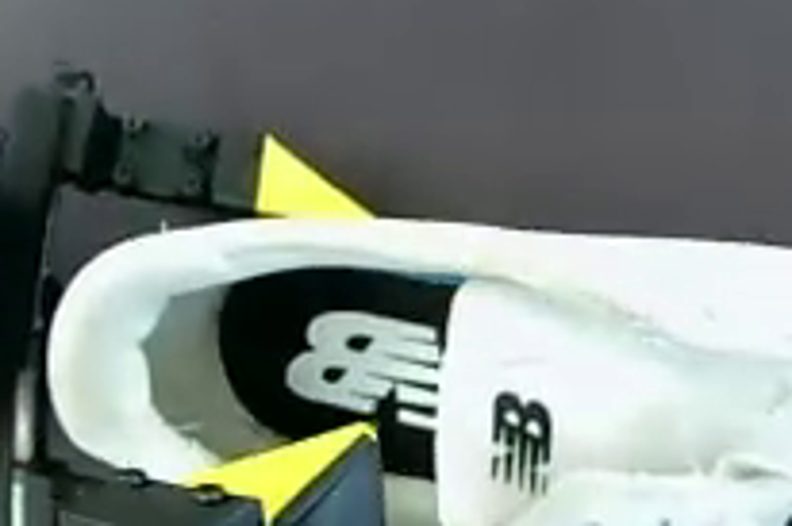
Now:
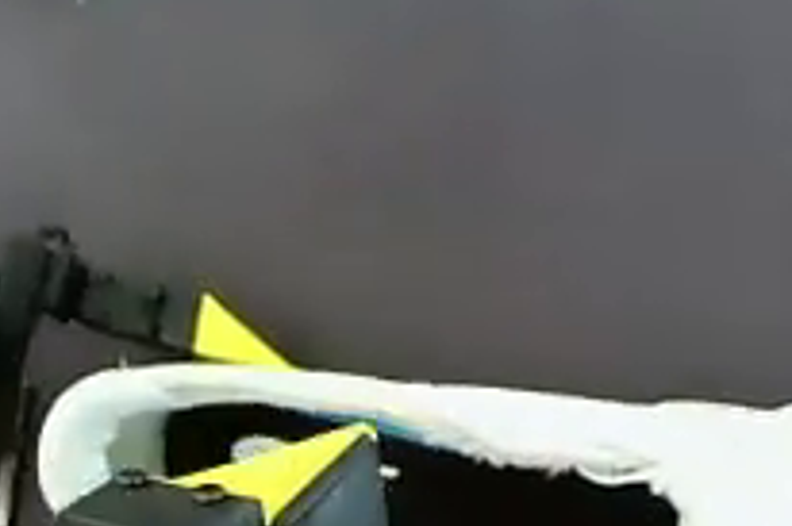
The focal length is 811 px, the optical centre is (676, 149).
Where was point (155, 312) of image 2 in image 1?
[205, 165]
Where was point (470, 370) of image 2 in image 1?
[587, 212]
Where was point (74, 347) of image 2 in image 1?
[105, 220]
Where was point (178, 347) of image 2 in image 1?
[234, 205]
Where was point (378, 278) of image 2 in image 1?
[479, 109]
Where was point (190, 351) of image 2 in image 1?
[249, 208]
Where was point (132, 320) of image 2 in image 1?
[176, 177]
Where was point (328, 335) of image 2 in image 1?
[417, 174]
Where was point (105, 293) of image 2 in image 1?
[142, 146]
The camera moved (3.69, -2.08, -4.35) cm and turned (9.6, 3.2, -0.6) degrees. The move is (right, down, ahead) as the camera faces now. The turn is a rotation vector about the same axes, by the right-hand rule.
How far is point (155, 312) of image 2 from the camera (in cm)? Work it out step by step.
In image 1: (205, 165)
Lens distortion: too large to triangulate
Estimated depth ~ 22.4 cm
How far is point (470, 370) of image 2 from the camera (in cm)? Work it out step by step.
In image 1: (587, 212)
Lens distortion: too large to triangulate
Estimated depth ~ 28.8 cm
